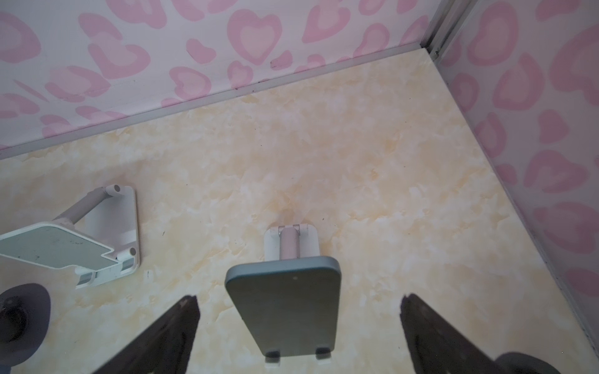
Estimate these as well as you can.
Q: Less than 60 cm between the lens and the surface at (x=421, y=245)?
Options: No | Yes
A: Yes
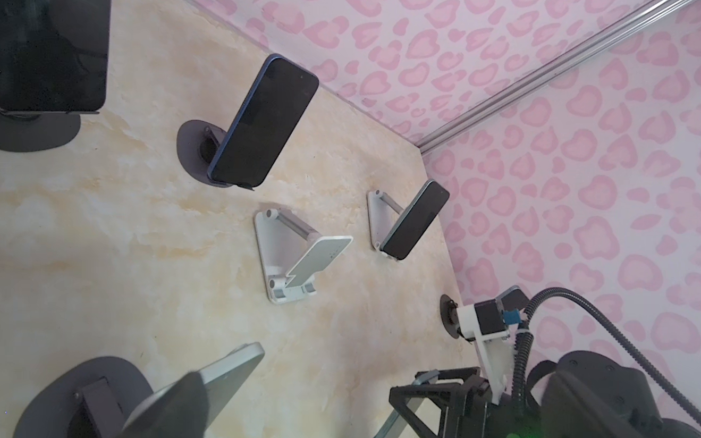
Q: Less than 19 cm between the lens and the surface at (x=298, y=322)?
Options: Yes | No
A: No
